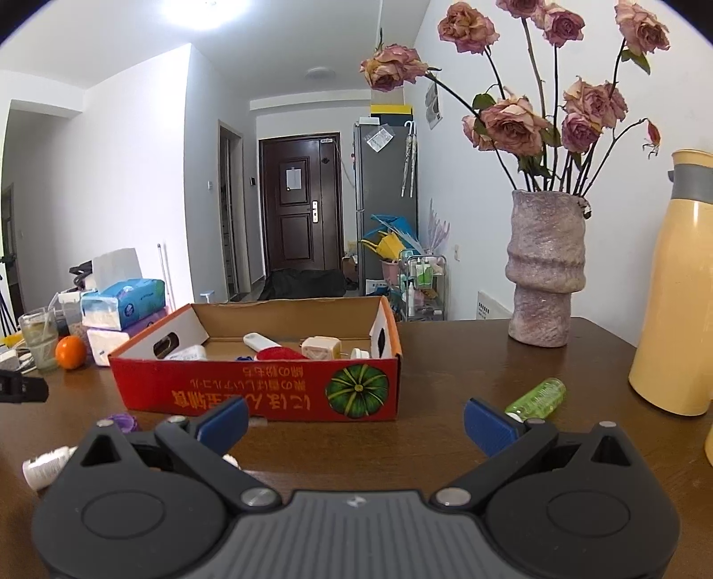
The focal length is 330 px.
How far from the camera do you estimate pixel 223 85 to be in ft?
8.91

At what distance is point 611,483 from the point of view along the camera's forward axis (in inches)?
1.93

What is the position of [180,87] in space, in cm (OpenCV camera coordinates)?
(-149.8, -198.0, 197.3)

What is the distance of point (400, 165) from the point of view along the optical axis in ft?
8.77

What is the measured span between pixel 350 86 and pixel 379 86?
13.671 feet

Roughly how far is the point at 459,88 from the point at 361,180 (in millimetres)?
1485

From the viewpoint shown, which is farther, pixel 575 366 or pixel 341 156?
pixel 341 156

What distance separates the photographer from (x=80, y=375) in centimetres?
38.7

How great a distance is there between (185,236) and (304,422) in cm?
261.3

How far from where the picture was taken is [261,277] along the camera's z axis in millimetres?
4516

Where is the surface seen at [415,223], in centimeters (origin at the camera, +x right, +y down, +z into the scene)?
(50.9, -87.2, 283.7)

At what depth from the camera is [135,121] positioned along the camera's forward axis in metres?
2.03

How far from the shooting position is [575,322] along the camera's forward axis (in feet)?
1.84

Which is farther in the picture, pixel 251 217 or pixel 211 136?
pixel 251 217

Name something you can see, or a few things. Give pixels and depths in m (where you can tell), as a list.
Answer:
- purple ridged cap (121,421)
- red cardboard box (268,397): 0.301 m
- yellow flask (675,312)
- small white bottle (45,463)
- green bottle (537,397): 0.279 m

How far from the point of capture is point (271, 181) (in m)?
4.23

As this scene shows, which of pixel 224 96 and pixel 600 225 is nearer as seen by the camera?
pixel 600 225

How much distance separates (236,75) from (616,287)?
13.094ft
